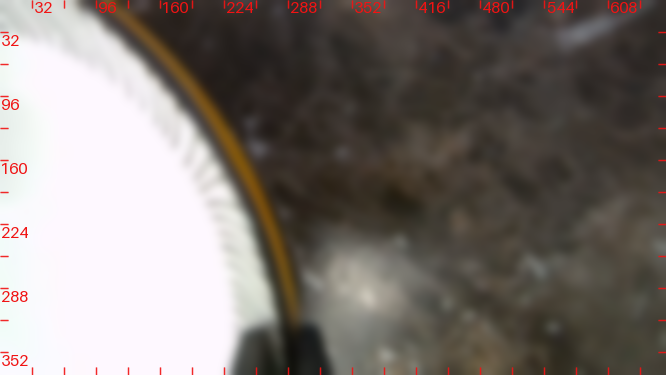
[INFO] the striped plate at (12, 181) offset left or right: left 9.5cm
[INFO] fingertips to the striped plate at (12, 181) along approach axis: 4.9cm
